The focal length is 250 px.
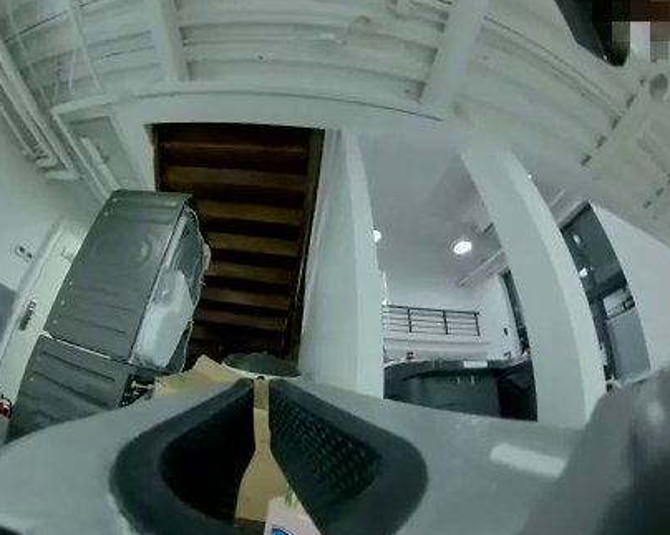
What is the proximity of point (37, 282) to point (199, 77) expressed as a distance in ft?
8.181

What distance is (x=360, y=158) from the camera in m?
1.408

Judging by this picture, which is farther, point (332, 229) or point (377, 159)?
point (377, 159)

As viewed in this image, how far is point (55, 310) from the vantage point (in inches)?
24.32

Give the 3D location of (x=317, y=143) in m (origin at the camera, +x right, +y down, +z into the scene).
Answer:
(-0.091, -0.879, 1.673)

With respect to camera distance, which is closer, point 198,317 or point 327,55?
point 327,55

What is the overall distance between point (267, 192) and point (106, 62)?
1577 millimetres

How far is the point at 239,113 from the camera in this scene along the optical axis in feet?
4.365

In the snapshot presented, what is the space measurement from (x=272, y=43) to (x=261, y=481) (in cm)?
197.4

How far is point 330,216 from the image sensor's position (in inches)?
67.05

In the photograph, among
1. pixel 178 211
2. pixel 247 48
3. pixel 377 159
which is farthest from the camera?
pixel 377 159

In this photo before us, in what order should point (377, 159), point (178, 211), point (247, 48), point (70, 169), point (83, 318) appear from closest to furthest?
point (83, 318)
point (178, 211)
point (247, 48)
point (70, 169)
point (377, 159)

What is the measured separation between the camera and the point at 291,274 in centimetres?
220.7

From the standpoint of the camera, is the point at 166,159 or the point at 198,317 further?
the point at 198,317

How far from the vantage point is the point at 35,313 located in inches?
51.57

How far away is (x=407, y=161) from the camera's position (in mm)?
2557

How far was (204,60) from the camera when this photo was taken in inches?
45.81

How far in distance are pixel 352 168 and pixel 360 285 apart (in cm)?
70.2

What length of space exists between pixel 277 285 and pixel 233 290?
0.460m

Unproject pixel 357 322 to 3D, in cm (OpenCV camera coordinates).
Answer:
(8.4, 19.8, 92.6)

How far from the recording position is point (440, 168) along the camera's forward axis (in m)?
2.638

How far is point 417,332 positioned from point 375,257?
3.857 metres

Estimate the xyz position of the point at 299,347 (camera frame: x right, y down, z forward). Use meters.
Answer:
(-0.339, 0.817, 2.497)
